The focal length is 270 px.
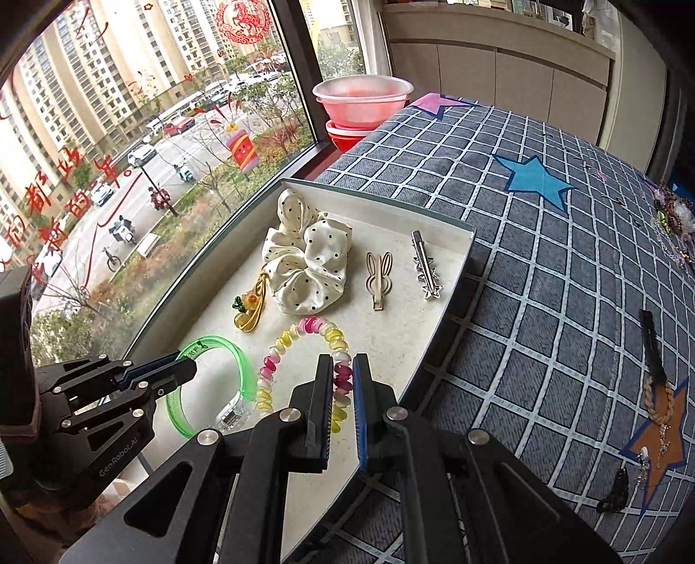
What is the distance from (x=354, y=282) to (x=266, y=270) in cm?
7.1

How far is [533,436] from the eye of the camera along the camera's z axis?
126 millimetres

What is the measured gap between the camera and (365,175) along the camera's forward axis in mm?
300

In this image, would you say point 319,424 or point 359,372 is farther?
point 359,372

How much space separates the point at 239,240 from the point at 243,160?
2.695ft

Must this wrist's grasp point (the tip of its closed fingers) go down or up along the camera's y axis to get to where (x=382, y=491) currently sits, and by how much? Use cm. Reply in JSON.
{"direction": "down", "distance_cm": 8.6}

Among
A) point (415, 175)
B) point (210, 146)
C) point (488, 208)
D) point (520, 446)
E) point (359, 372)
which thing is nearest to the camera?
point (359, 372)

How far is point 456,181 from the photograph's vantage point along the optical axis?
0.867 feet

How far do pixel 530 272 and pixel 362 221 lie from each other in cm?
16.5

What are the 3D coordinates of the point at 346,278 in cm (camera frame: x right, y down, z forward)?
(0.5, -1.4, 21.7)

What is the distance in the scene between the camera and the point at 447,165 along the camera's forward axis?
0.933 feet

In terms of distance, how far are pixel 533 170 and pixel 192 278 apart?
1.404 ft

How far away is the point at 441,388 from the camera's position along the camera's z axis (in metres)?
0.16

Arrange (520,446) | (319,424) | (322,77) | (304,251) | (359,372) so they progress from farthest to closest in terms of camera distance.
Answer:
(322,77) > (304,251) > (520,446) > (359,372) > (319,424)

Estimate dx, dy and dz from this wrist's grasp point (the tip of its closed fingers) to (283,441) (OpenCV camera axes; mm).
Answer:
(-17, 4, -63)

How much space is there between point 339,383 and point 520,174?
0.34 meters

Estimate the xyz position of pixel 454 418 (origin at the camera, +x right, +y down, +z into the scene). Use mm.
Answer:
(74, 79, 149)

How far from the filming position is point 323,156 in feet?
3.75

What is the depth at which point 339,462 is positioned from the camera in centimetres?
14.6

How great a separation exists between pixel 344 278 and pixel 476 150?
0.28 m

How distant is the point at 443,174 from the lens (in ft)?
0.91

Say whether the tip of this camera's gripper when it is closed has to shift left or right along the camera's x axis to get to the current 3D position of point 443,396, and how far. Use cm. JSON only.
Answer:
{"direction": "right", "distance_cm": 6.7}

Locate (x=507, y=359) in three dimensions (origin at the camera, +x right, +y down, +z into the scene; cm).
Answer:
(11.9, 4.5, 15.9)

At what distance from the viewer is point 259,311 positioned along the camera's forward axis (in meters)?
0.21

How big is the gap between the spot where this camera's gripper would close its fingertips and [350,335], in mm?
63

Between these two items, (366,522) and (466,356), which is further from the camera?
(466,356)

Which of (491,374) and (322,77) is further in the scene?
(322,77)
